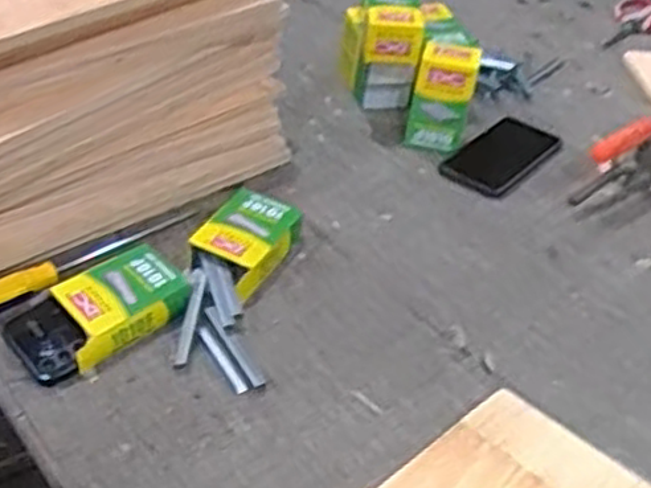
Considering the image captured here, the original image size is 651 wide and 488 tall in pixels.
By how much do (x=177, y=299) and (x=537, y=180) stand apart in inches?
18.20

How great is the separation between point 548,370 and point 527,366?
1.8 cm

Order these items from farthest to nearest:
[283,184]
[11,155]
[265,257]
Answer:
[283,184] → [265,257] → [11,155]

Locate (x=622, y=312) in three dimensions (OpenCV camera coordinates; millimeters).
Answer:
(271, 62, 875)

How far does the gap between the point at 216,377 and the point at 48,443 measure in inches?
5.99

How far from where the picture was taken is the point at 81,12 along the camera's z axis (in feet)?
2.460

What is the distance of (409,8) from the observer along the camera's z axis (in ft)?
3.357

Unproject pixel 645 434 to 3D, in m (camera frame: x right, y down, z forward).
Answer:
(0.249, 0.151, 0.761)

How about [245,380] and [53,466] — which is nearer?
[53,466]

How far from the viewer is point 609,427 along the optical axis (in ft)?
2.504

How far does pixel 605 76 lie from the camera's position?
1.232 metres

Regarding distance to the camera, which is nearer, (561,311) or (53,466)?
(53,466)

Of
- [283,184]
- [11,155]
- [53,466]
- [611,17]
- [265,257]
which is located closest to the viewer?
[53,466]

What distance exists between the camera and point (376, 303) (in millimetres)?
835

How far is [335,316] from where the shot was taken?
0.817 meters

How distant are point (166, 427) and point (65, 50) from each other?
35.6cm

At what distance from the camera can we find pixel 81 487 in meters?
0.643

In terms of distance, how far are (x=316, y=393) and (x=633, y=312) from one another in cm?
32.8

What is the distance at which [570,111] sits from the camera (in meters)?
1.156

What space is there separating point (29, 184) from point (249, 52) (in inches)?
11.88

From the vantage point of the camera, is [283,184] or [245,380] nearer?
[245,380]

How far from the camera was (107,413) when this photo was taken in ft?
2.282

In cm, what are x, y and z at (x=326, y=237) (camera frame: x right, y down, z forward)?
(-0.2, -0.8, 91.0)
